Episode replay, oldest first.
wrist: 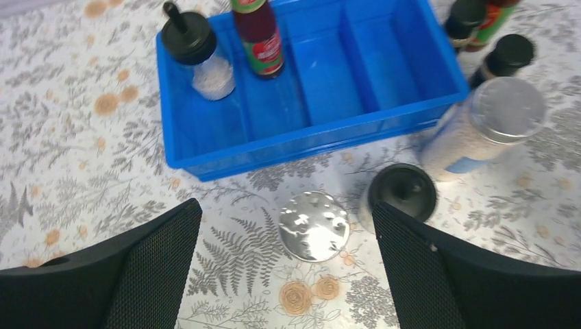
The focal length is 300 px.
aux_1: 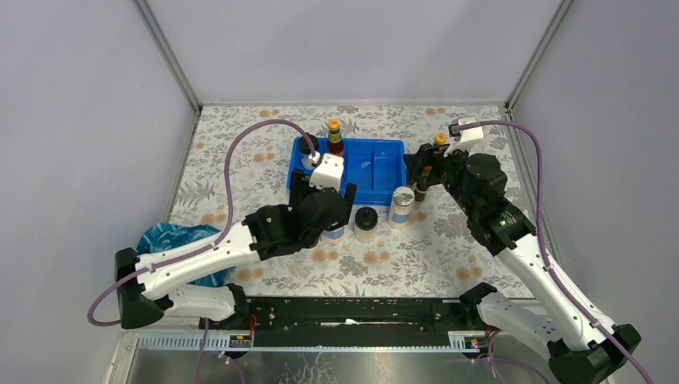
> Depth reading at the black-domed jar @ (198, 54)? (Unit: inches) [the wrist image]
13.7 inches
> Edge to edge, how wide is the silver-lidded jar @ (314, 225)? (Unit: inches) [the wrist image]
2.2 inches
